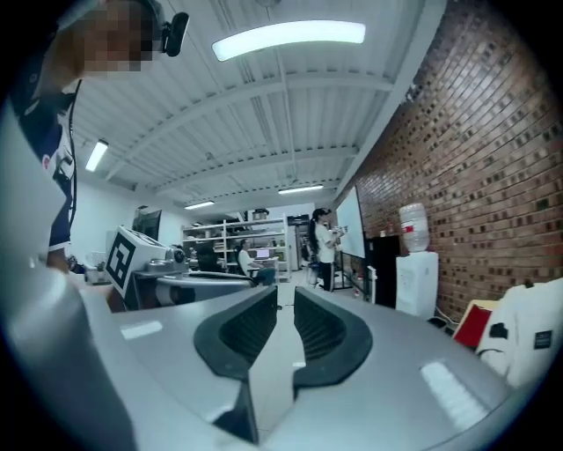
Query: Say the depth of the point at (260, 273). [m] Leave out the unit.
Result: 2.40
Query: Say the depth of the point at (300, 158). [m] Leave out the unit.
Result: 2.40
Query: Say the depth of the point at (308, 178). [m] Leave out the unit.
Result: 3.51
Query: Say the depth of the point at (289, 148). [m] Leave out the unit.
Result: 2.32
Query: Say the depth of the point at (192, 159). [m] Leave out the unit.
Result: 2.16
Query: Say the depth of the point at (383, 114). [m] Leave out the unit.
Result: 1.21
